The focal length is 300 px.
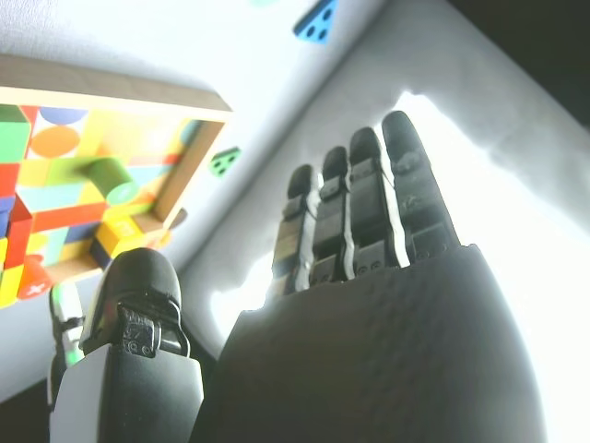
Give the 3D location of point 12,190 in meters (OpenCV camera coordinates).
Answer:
(-0.179, -0.026, 0.175)

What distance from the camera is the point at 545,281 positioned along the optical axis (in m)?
0.339

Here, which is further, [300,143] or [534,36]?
[300,143]

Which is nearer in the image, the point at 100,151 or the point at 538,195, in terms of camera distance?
the point at 100,151

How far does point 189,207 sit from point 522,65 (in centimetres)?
42.9

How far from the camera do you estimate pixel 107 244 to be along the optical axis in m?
0.315

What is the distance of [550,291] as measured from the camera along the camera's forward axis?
1.110ft

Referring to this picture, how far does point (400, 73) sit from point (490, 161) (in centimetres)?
15.0

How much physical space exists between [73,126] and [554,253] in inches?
17.82

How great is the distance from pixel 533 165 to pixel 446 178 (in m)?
0.086

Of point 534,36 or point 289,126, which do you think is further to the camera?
point 289,126

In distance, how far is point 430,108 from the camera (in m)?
0.358

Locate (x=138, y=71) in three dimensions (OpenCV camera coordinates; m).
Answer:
(-0.124, -0.115, 0.212)

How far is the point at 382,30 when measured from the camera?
14.60 inches

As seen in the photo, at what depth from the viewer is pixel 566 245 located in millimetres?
323

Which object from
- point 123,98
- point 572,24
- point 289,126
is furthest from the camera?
point 289,126

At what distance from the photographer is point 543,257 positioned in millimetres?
335

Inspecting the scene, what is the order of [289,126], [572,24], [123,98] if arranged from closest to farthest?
[123,98], [572,24], [289,126]

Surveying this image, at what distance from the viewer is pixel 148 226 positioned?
33.9 cm

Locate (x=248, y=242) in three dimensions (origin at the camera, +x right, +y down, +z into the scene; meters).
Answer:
(-0.120, 0.012, 0.541)

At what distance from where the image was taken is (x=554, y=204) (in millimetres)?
320

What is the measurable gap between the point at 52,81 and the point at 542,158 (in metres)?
0.413

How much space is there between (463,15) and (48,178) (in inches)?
16.90
